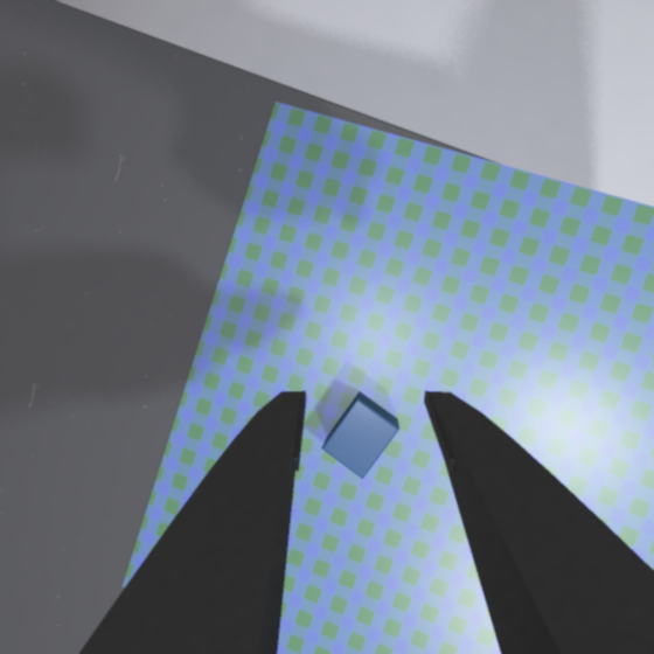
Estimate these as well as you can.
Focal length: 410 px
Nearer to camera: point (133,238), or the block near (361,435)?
the block near (361,435)
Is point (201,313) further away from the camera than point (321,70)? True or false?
False.
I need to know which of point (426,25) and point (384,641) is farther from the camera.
Point (426,25) is deeper.
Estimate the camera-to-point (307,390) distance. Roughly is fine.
Around 0.24m.
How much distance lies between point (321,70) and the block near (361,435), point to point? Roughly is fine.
Approximately 1.15m.
